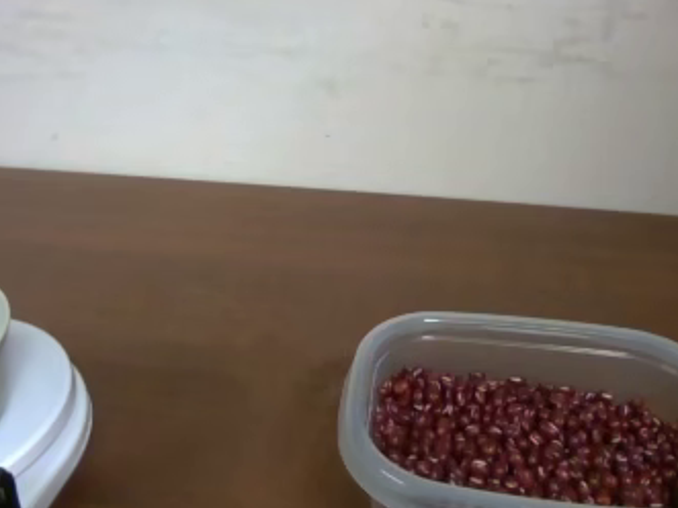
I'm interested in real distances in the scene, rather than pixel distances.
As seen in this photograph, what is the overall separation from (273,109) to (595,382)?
395 millimetres

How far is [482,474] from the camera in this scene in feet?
0.858

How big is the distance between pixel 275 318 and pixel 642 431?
0.235 m

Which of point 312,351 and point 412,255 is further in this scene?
point 412,255

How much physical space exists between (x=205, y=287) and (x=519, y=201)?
12.10 inches

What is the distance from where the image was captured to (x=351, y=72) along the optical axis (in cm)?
58.2

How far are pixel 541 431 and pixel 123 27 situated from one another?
19.43 inches

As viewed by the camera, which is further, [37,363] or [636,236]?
[636,236]

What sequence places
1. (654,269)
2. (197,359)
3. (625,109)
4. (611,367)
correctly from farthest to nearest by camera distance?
(625,109), (654,269), (197,359), (611,367)

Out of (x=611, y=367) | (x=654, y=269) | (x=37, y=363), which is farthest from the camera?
(x=654, y=269)

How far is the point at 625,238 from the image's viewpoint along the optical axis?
561 millimetres

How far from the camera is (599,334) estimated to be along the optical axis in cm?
30.3

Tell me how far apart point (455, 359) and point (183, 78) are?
1.330 feet

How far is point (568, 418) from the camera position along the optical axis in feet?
0.952

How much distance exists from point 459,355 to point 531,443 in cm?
5.4

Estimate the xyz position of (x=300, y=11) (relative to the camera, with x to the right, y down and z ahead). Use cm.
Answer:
(-3.2, -20.4, 56.2)

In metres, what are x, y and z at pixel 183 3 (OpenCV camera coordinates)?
(-0.132, -0.214, 0.571)

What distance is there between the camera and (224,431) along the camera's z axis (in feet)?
1.145

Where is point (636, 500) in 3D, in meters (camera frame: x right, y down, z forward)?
(0.116, 0.097, 0.255)

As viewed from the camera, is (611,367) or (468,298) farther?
(468,298)

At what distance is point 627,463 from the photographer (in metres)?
0.273

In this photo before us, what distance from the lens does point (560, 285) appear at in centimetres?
49.0

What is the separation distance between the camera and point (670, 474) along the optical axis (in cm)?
27.3
